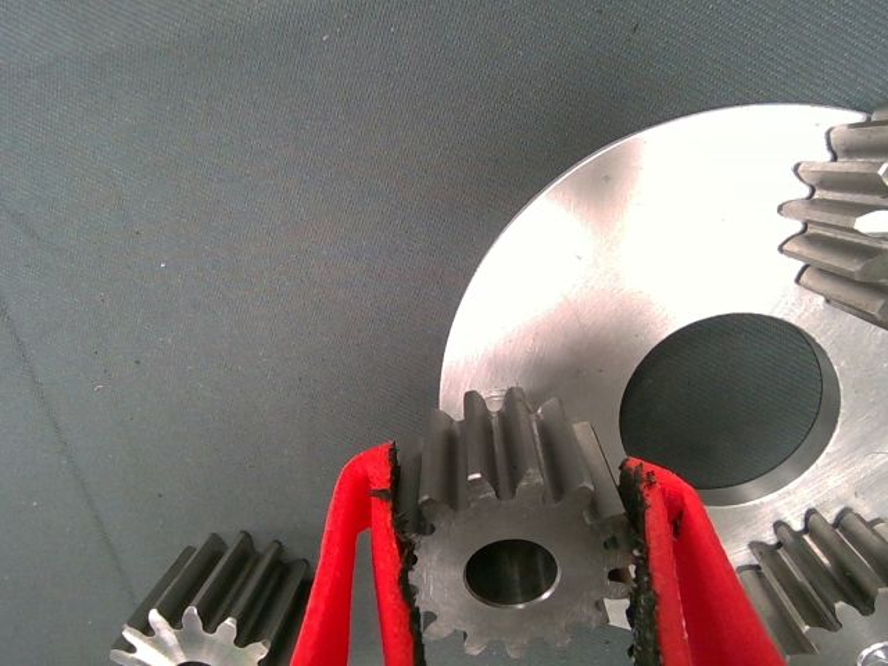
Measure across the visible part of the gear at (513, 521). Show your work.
Real size ≈ 3.1 cm
Endpoints: (413, 534), (622, 507)
Apparent size = sqrt((622 - 413)^2 + (534 - 507)^2) = 211 px
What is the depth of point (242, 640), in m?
0.14
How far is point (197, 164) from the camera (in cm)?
13.0
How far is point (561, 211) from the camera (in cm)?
11.9
